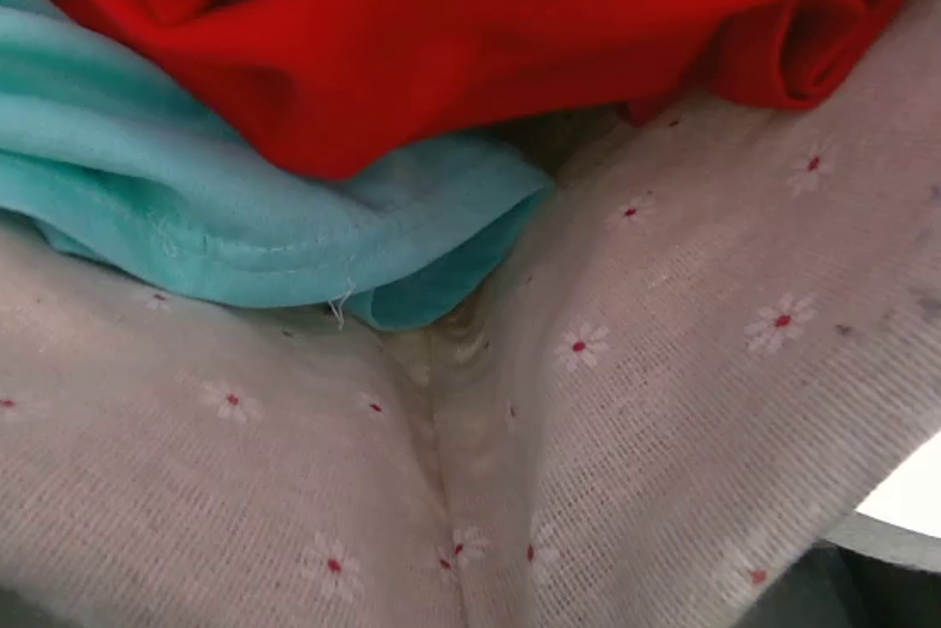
What lateral offset separates the teal t-shirt at pixel (x=208, y=179) from the gripper's fingertips? Answer in a sentence.

It's 3.7 centimetres left.

how far is the red t-shirt at pixel (x=427, y=26) off the gripper centerline, left or right? Tell me briefly.

For the red t-shirt at pixel (x=427, y=26): 0.4 centimetres right.

Would the hand remain short of the red t-shirt at pixel (x=427, y=26) following a 3 centimetres forward move along its axis?

no

What's the remaining forward stroke to the teal t-shirt at pixel (x=208, y=179)? Tell me briefly.

Something like 2.1 centimetres.

